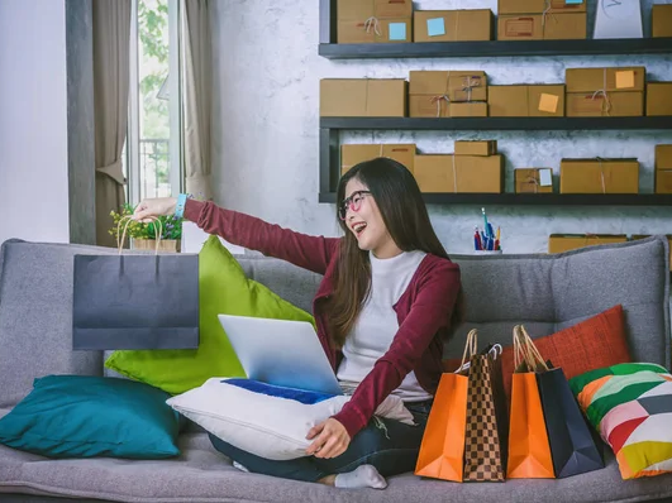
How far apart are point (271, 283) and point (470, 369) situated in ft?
2.55

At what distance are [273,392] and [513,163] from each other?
10.2 ft

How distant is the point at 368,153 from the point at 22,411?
9.22ft

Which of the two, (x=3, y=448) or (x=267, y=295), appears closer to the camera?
(x=3, y=448)

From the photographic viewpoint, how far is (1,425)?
5.88ft

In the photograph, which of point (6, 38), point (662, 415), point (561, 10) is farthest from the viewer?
point (561, 10)

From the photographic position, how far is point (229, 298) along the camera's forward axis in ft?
6.93

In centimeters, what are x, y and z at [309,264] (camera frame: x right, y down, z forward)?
(-7, 4, 219)

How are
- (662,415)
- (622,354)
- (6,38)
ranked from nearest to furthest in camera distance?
(662,415) → (622,354) → (6,38)

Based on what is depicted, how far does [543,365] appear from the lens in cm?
173

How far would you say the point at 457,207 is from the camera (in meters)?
4.61

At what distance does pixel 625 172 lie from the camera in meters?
4.18

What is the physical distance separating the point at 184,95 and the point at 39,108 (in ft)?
5.83

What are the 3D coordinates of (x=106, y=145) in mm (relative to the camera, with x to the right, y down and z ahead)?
(-986, -455, 3502)

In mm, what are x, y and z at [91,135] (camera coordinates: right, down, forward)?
(-959, -455, 3193)

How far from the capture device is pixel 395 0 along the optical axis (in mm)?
4340

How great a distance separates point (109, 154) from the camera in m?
3.52

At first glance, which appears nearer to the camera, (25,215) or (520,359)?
(520,359)

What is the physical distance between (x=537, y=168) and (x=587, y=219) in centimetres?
47

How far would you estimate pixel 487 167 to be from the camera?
423 centimetres

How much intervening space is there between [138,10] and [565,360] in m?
3.21

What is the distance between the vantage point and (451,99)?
170 inches

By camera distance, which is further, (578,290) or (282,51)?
(282,51)
